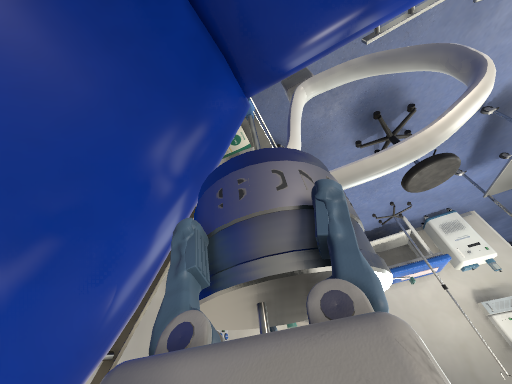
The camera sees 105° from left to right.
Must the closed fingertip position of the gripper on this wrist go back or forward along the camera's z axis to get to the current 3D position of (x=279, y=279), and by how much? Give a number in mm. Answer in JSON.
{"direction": "back", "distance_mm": 30}

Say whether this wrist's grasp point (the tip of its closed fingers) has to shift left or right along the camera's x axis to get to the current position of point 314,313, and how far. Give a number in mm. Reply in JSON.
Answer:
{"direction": "right", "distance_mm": 17}

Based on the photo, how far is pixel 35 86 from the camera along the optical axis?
0.19m

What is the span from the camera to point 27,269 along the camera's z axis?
0.19m

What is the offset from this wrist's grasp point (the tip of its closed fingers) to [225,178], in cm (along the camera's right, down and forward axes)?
(-2.3, -2.3, 2.4)

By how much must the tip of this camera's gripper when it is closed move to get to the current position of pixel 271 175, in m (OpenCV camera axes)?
(0.010, -0.024, 0.011)

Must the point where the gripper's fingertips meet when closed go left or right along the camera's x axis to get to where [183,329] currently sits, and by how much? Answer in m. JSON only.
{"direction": "left", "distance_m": 0.024}

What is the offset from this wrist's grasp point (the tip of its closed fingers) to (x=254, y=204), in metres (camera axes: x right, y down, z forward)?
(-0.001, -0.006, -0.003)

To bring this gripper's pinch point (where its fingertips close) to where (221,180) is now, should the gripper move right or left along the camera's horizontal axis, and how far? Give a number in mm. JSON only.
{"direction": "left", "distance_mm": 26}

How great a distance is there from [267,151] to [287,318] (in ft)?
0.47

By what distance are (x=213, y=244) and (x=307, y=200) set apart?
64 millimetres

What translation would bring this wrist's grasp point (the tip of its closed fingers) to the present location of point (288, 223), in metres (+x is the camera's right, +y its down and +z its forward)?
(0.018, 0.004, -0.012)

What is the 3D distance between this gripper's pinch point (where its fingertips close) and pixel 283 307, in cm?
7.1

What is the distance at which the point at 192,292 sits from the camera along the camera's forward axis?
0.09m

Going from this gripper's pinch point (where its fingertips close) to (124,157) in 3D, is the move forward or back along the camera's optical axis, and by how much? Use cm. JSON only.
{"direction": "forward", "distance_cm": 12.5}

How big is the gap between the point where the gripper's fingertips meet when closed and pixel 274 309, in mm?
72

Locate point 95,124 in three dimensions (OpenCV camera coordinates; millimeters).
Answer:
(-184, -77, 226)

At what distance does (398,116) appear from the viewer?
155.5cm

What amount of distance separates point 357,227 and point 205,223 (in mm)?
101

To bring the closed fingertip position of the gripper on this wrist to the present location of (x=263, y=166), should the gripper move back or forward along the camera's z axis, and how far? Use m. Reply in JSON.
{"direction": "forward", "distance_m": 0.018}
